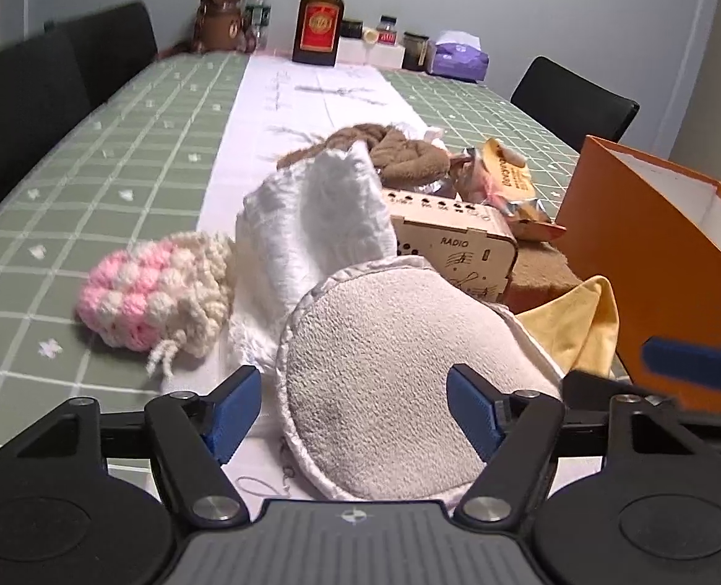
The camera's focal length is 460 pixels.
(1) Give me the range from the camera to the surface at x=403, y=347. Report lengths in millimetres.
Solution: 222 millimetres
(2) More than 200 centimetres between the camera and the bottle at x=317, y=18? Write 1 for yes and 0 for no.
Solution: 0
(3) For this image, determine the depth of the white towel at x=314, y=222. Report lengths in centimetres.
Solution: 25.5 centimetres
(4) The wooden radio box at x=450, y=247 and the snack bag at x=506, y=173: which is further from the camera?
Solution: the snack bag
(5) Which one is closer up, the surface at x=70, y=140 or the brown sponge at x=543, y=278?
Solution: the brown sponge at x=543, y=278
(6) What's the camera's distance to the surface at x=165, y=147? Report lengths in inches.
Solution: 18.3 inches
